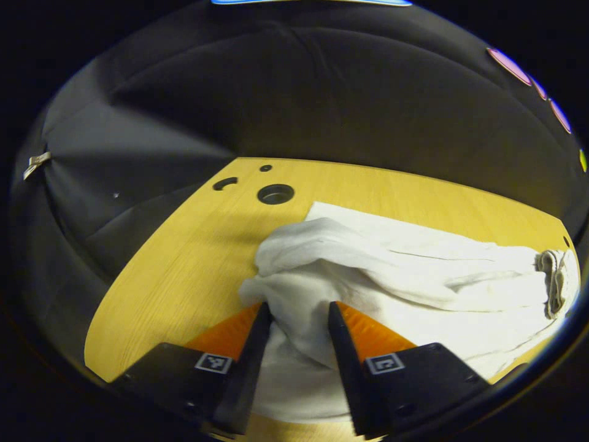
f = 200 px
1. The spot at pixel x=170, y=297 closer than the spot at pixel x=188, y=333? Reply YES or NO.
NO
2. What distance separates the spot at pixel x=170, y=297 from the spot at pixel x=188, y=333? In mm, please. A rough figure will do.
The Euclidean distance from the spot at pixel x=170, y=297 to the spot at pixel x=188, y=333 measures 49 mm.
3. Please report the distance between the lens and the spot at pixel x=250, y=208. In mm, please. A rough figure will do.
The range from the camera to the spot at pixel x=250, y=208 is 264 mm.
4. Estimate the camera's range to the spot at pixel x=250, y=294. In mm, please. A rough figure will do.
Measured from the camera, the spot at pixel x=250, y=294 is 152 mm away.
